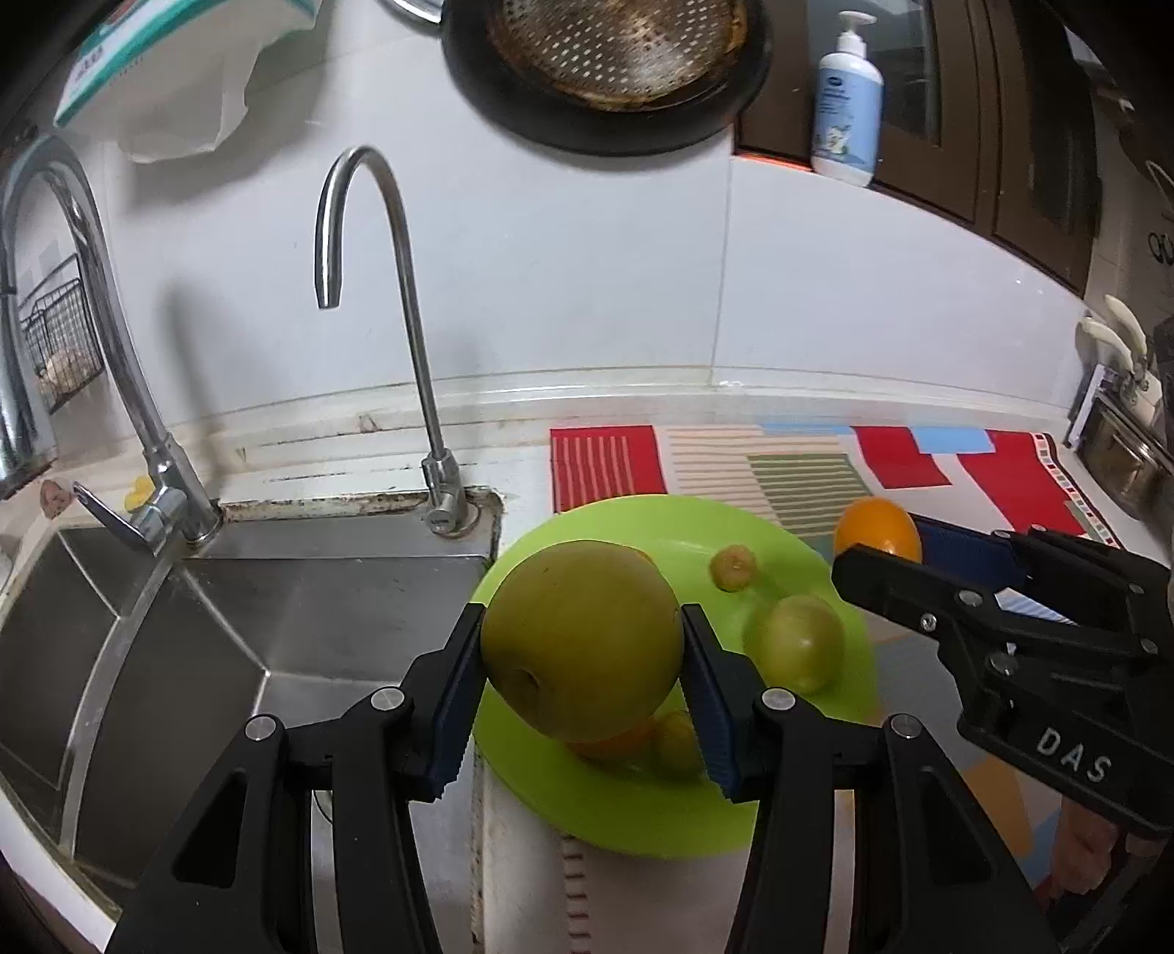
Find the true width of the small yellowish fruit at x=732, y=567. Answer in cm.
approx. 3 centimeters

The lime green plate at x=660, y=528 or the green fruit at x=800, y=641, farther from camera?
the lime green plate

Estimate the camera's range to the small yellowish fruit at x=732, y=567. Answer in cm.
approx. 25 centimeters

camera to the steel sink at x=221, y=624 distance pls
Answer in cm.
approx. 35 centimeters

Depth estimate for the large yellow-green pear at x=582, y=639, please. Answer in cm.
approx. 9 centimeters

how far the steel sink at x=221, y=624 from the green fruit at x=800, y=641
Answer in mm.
approx. 518 millimeters

